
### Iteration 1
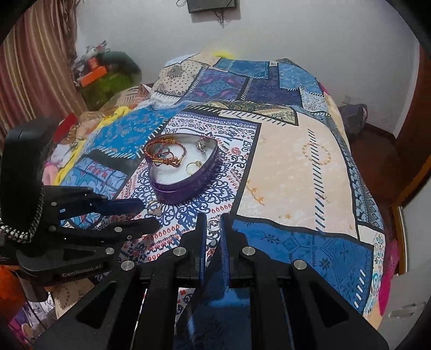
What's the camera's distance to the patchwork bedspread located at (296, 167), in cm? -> 21.7 cm
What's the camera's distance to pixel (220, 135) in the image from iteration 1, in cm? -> 27.4 cm
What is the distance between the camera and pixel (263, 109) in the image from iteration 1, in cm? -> 32.5 cm

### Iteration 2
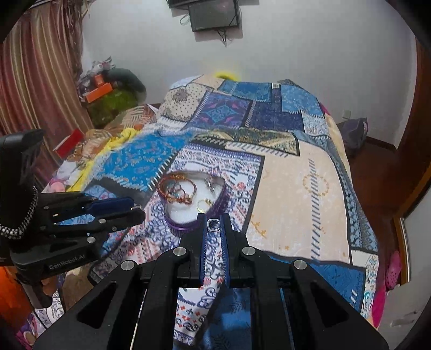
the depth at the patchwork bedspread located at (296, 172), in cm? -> 28.0 cm
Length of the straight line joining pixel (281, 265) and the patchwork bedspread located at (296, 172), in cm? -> 25.2 cm
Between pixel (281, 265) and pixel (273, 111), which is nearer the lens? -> pixel (281, 265)
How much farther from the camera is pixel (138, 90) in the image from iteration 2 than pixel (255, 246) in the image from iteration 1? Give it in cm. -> 140.6 cm
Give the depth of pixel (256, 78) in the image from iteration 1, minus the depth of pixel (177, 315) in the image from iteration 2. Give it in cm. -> 47.1 cm
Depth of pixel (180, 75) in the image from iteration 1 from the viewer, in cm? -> 57.6 cm
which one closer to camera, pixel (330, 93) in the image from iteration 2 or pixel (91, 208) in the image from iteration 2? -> pixel (91, 208) in the image from iteration 2
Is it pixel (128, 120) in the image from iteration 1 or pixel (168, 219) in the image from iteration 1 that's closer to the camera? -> pixel (168, 219) in the image from iteration 1
